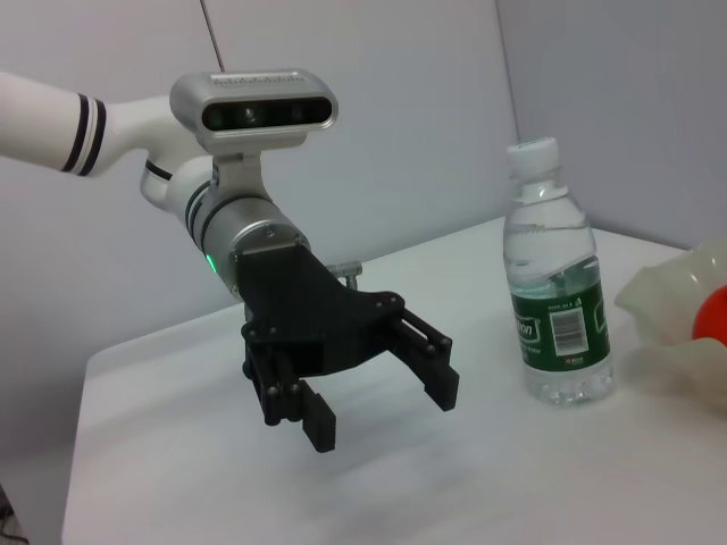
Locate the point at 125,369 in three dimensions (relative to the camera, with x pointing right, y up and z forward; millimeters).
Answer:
(-265, -103, 746)

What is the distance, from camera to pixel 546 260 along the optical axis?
441 millimetres

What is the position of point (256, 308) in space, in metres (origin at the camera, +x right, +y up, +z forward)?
(-0.061, -0.018, 0.363)

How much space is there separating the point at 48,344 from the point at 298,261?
0.568m

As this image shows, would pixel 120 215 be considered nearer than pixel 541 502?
No

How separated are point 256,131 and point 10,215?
1.756 feet

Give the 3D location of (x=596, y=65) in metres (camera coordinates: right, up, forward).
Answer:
(0.239, 0.222, 0.735)

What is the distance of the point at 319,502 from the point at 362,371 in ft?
0.582

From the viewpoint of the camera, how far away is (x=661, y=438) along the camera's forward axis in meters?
0.417

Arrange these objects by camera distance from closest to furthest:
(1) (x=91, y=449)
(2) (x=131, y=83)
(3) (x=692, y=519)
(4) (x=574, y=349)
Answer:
(3) (x=692, y=519)
(4) (x=574, y=349)
(1) (x=91, y=449)
(2) (x=131, y=83)

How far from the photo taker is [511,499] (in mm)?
397

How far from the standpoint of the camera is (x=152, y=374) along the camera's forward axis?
2.352 feet

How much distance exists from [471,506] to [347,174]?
22.62 inches

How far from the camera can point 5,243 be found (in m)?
0.790

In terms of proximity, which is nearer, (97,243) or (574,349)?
(574,349)

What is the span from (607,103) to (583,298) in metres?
0.373

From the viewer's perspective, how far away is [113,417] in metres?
0.637

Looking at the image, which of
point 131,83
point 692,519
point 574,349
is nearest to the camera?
point 692,519

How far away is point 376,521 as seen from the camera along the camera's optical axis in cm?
40.6

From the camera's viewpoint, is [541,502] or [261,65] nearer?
[541,502]

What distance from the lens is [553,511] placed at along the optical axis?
0.379 metres

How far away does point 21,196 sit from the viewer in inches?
30.87

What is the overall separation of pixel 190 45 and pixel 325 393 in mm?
461
